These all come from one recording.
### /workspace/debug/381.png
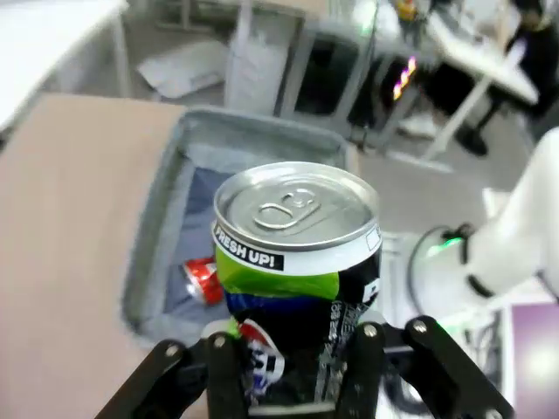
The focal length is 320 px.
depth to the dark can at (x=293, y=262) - 89mm
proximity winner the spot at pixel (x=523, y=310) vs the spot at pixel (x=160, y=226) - the spot at pixel (x=160, y=226)
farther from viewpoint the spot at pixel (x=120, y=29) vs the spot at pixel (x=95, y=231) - the spot at pixel (x=120, y=29)
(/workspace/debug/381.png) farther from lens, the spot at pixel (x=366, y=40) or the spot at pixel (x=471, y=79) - the spot at pixel (x=471, y=79)
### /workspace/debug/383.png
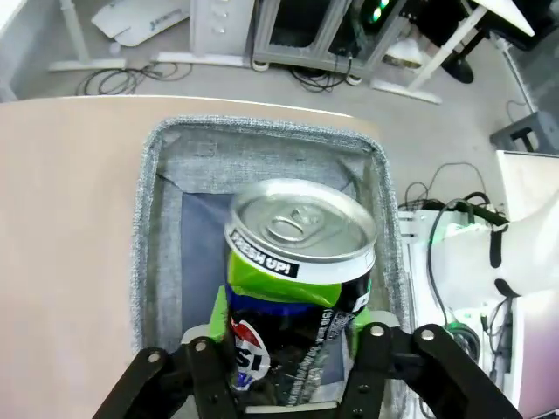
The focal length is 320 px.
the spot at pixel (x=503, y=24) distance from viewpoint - 1235mm
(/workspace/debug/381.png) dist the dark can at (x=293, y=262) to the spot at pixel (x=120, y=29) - 1508mm
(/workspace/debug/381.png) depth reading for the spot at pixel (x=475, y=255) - 403mm
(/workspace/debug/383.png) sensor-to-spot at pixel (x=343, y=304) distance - 101mm
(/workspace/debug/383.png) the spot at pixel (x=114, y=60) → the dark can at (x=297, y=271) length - 1580mm
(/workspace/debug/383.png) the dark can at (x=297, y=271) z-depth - 96mm
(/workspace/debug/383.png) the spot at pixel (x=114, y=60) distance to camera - 1236mm
